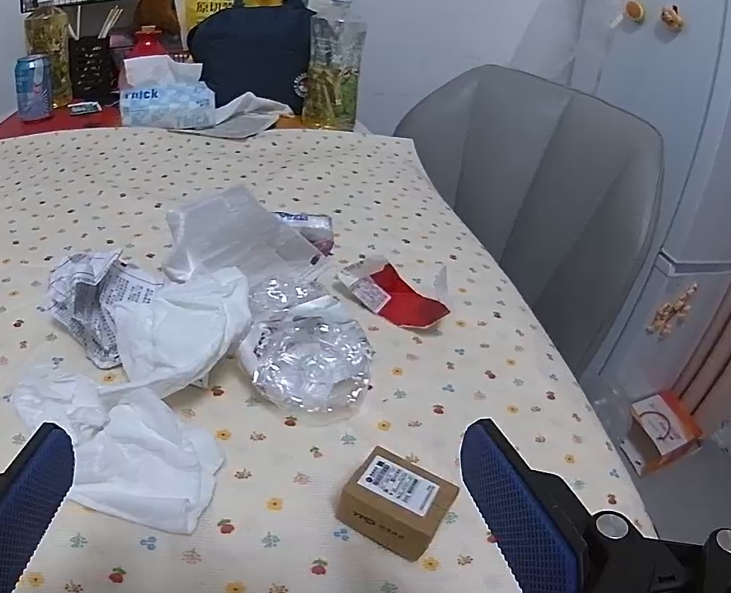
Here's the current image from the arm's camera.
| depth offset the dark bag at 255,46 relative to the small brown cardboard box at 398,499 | 499 mm |
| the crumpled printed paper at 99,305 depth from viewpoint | 253 mm |
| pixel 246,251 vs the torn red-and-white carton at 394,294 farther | the torn red-and-white carton at 394,294 |
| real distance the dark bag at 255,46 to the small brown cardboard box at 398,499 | 724 mm |
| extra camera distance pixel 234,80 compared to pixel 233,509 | 510 mm |
